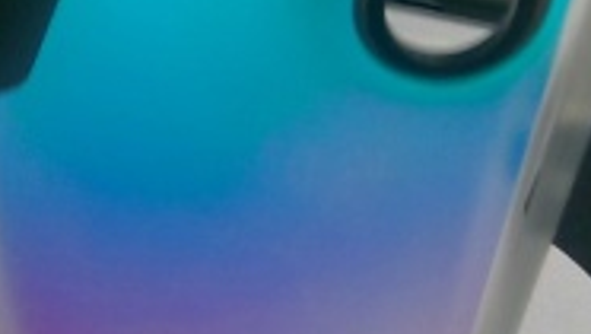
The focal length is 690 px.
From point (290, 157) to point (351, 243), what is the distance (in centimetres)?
1.6

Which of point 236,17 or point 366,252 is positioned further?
point 366,252

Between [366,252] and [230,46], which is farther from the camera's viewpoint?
[366,252]

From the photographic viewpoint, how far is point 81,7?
2.43 inches

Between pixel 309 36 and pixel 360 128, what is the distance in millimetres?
13

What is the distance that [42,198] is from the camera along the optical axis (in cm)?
7.7

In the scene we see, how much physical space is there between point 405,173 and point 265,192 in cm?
1.6

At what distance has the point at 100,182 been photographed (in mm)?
76

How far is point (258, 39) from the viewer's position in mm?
68

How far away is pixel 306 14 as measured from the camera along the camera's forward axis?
67mm

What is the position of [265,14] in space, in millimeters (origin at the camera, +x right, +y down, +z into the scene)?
(-3, -15, 66)

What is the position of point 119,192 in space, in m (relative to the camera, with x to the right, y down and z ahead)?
(-0.020, 0.003, 0.077)

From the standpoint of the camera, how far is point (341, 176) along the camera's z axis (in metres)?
0.080

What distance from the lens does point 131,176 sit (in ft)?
0.249

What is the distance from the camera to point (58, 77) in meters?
0.070

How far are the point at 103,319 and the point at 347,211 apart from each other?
0.115 feet
